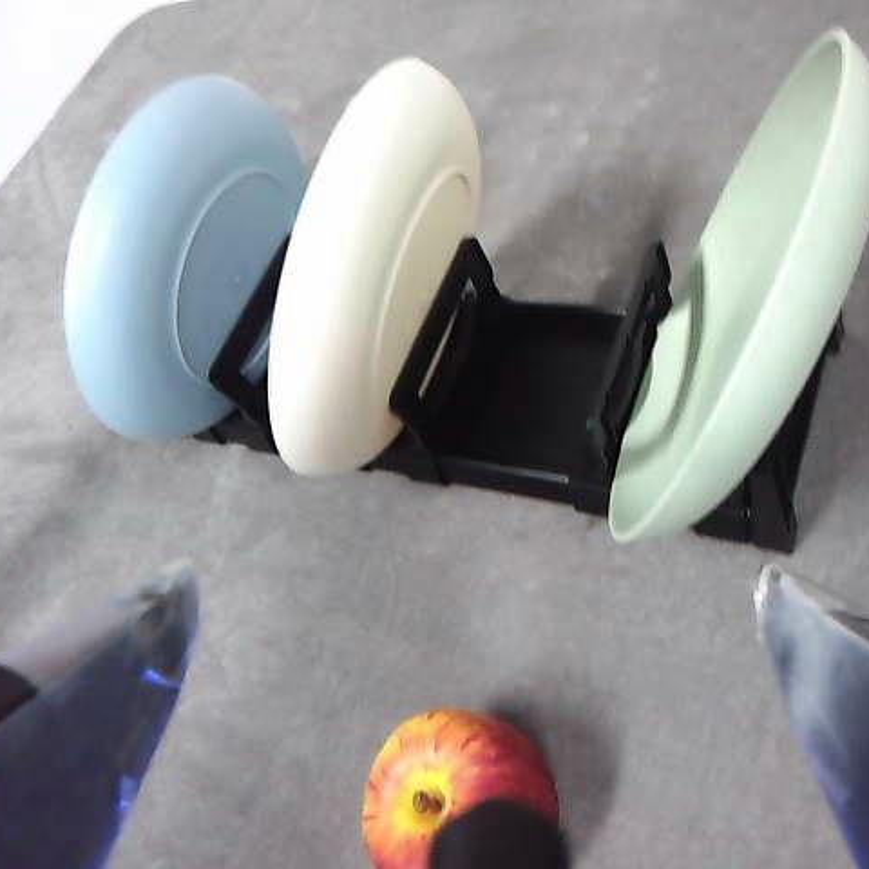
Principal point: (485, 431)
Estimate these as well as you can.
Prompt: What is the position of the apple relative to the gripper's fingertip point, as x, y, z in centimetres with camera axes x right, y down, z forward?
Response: (-1.4, 9.5, 16.6)

